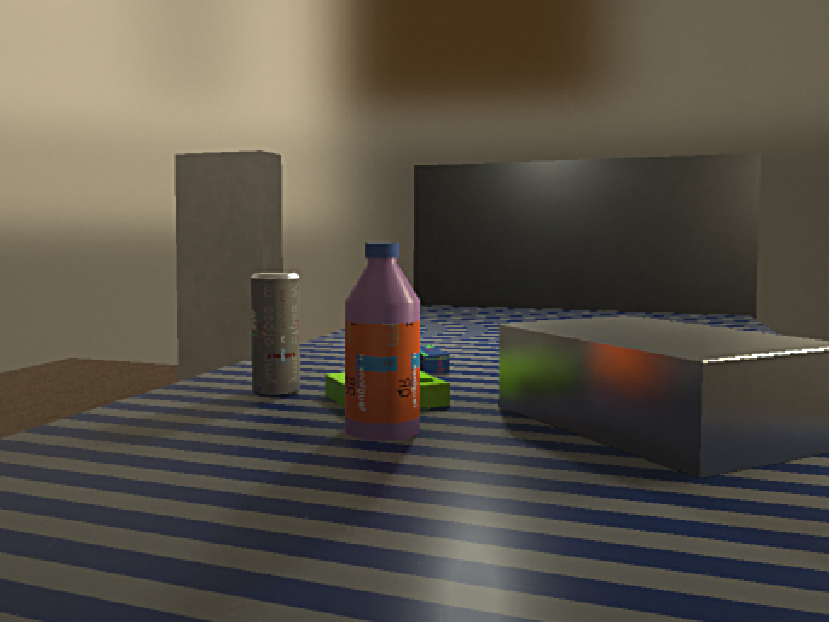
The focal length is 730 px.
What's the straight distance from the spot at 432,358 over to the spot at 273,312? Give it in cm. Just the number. 23.8
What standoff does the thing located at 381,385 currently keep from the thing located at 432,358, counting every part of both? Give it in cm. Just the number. 23.9
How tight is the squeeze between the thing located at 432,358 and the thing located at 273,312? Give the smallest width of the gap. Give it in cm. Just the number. 17.7
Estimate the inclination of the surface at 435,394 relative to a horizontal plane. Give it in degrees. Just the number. 89
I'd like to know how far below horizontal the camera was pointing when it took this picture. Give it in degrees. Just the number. 6
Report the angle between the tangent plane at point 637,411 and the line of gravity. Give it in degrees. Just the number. 0
